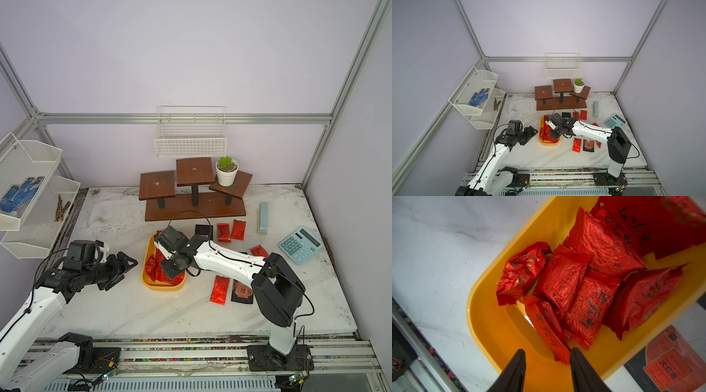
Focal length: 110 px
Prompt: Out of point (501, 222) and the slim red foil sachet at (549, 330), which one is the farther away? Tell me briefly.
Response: Point (501, 222), it's more distant.

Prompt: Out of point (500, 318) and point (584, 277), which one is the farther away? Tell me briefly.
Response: Point (500, 318), it's more distant.

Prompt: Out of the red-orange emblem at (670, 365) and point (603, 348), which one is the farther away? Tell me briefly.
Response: The red-orange emblem at (670, 365), it's more distant.

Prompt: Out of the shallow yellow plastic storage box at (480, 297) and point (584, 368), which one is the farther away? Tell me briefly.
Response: The shallow yellow plastic storage box at (480, 297), it's more distant.

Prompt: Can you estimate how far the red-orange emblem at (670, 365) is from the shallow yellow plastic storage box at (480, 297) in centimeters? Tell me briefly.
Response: Roughly 27.1 centimeters.

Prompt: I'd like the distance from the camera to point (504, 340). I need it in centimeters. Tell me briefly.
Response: The camera is 15.0 centimeters from point (504, 340).

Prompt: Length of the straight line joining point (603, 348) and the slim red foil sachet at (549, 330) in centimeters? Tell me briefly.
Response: My estimate is 6.8 centimeters.

